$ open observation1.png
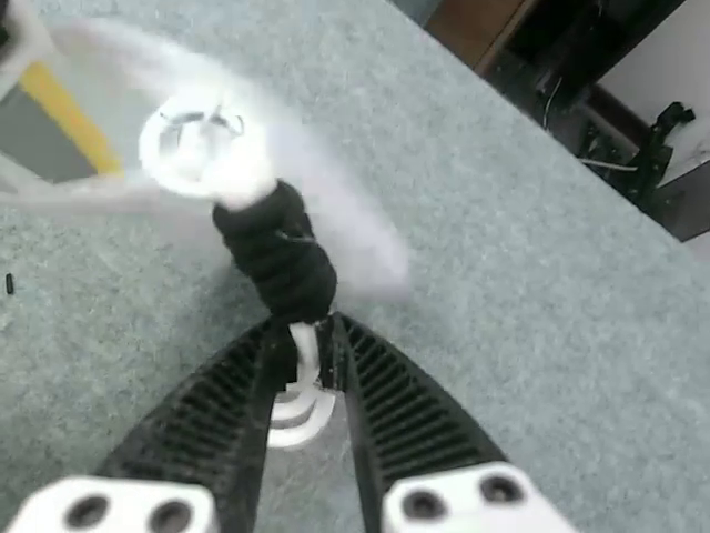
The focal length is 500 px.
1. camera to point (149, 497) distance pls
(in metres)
Roughly 0.073 metres
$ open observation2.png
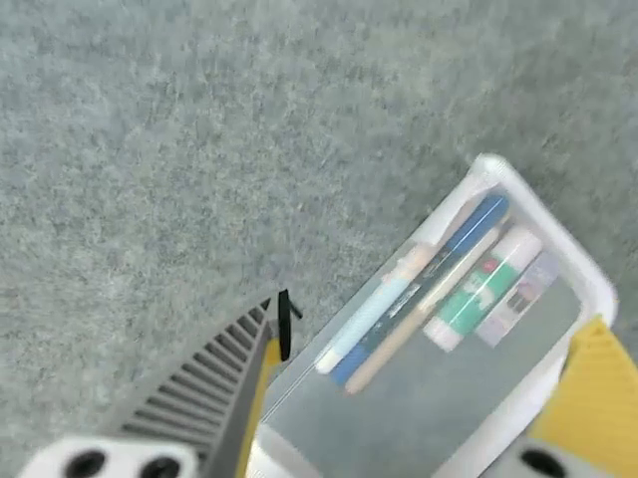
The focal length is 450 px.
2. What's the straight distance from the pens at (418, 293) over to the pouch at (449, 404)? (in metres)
Roughly 0.070 metres
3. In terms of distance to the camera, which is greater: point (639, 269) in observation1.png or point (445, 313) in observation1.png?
Point (639, 269) in observation1.png
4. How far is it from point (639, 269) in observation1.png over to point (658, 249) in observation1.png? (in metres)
Roughly 0.036 metres
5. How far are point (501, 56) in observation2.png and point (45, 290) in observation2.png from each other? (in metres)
Roughly 0.277 metres
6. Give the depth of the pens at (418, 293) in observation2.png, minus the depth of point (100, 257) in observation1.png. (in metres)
-0.050 metres
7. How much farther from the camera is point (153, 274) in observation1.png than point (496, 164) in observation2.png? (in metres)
0.057 metres
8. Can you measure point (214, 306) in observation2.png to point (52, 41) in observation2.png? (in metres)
Roughly 0.158 metres
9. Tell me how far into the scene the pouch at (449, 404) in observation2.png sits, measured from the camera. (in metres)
Roughly 0.265 metres
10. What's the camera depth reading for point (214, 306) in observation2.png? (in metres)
Roughly 0.245 metres
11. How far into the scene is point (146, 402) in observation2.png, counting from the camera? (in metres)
Roughly 0.085 metres
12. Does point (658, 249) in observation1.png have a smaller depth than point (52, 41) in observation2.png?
No
